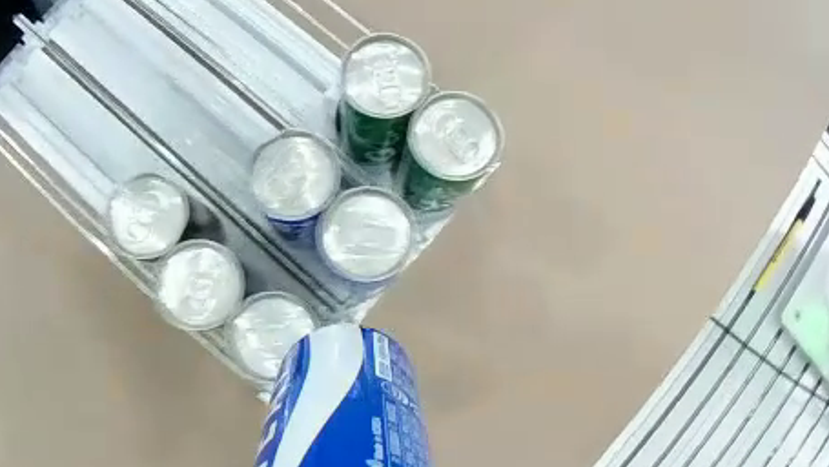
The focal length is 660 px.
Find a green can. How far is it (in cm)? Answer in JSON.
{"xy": [456, 132], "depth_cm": 35.1}
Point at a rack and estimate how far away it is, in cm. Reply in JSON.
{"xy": [177, 59], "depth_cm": 49.1}
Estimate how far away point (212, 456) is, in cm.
49.2
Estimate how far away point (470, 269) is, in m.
0.492
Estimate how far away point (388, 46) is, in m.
0.353
